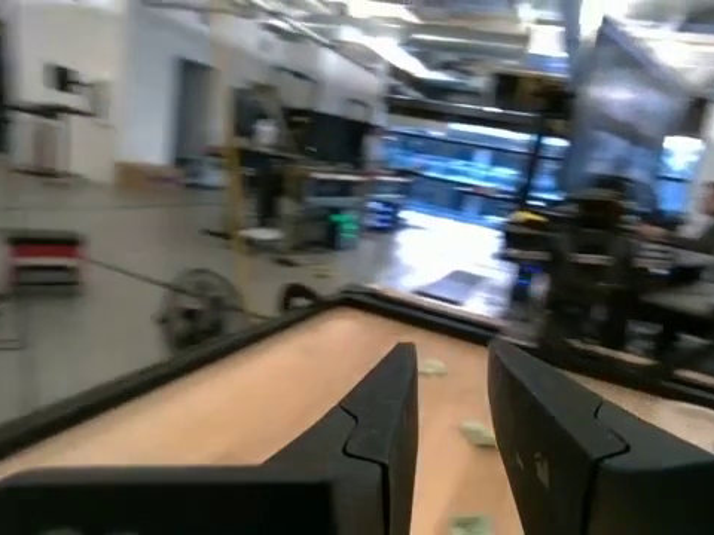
camera range to the spot at pixel [146, 253] (m) = 4.06
real distance the spot at pixel [26, 341] to the spot at pixel [146, 253] (m) = 1.74
3D dist the spot at pixel [417, 245] to the spot at pixel [31, 360] (m) = 3.93
the spot at pixel [591, 60] depth value (m) = 1.11
